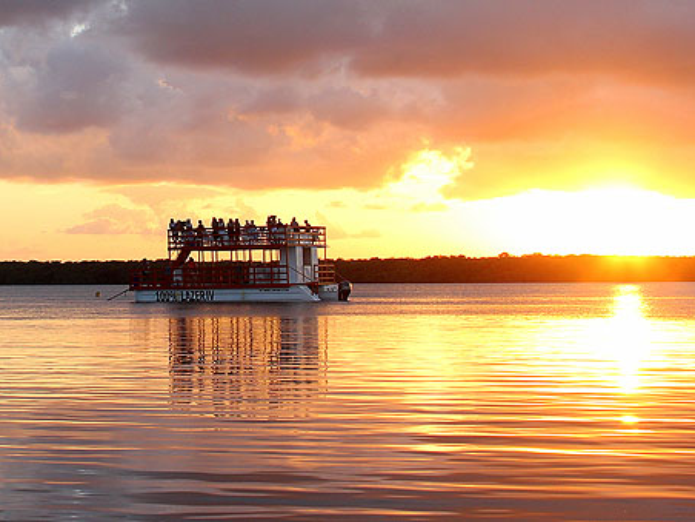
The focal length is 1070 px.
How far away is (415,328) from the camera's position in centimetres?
5206

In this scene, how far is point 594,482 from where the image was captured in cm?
1237

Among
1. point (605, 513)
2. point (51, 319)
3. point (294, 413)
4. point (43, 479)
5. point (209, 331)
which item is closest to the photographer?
point (605, 513)

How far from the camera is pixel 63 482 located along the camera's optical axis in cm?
1267

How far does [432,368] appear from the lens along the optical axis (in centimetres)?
2881

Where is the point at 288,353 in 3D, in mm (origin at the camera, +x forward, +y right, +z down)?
(35576, -1954, 3057)

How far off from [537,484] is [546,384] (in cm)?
1245

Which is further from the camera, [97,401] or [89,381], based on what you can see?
[89,381]

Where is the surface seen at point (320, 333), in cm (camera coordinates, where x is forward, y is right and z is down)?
(4805, -120, 324)

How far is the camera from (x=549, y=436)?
635 inches

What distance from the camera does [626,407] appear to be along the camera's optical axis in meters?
19.9

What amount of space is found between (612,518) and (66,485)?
243 inches

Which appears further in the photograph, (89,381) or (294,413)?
(89,381)

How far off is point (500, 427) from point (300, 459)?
4.39m

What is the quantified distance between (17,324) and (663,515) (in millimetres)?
55760

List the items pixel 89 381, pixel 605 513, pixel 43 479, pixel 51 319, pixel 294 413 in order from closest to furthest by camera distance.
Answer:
pixel 605 513, pixel 43 479, pixel 294 413, pixel 89 381, pixel 51 319

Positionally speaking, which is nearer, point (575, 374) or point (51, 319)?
point (575, 374)

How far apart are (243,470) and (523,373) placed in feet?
49.9

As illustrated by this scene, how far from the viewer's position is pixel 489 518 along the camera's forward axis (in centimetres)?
1067

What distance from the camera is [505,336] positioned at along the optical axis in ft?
150

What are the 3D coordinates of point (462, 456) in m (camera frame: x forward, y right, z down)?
(14.34, 1.54, 2.63)

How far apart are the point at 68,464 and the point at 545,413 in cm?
877

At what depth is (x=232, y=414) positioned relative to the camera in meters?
19.1
